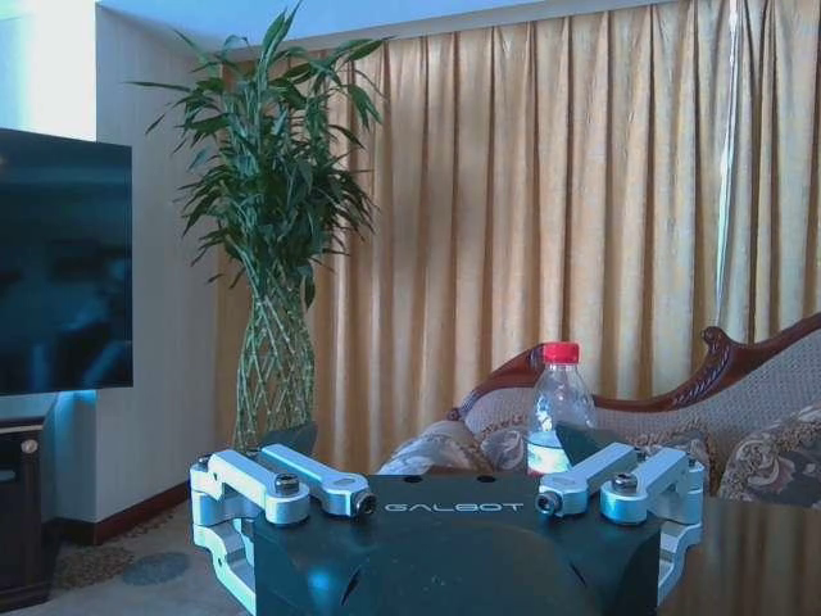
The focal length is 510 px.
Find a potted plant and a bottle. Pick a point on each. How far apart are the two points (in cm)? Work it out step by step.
Potted plant: at (277, 193), depth ≈ 187.6 cm
Bottle: at (562, 398), depth ≈ 46.1 cm
Offset across the image ≈ 83.1 cm
Depth offset = 187.6 − 46.1 = 141.5 cm
Total distance = √(offset across the image² + depth offset²) = √(83.1² + 141.5²) = 164.1 cm
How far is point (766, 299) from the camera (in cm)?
211.7
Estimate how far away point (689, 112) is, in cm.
215.7
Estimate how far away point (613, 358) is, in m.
2.296
